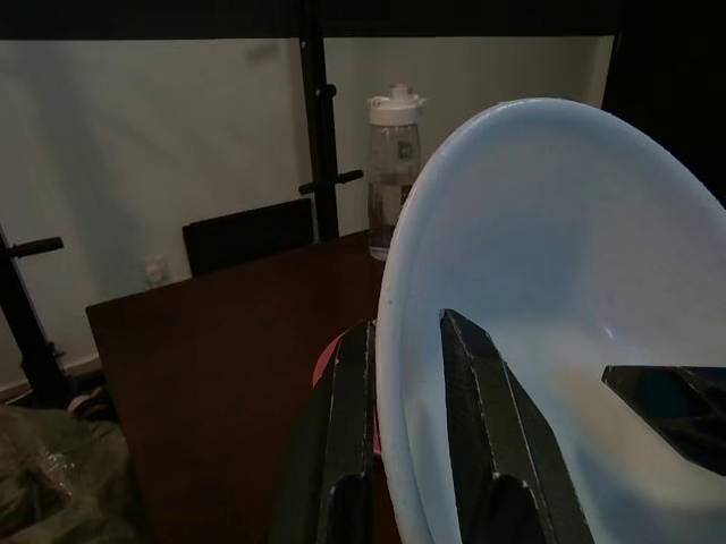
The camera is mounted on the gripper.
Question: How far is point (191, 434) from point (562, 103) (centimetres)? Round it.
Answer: They're about 37 cm apart.

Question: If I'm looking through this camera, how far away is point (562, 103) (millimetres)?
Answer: The camera is 121 mm from point (562, 103).

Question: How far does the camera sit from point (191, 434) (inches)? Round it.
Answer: I'd say 15 in.

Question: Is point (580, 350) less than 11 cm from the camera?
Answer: no

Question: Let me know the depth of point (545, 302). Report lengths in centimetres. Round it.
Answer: I'd say 16 cm.

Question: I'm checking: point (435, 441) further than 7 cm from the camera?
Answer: yes

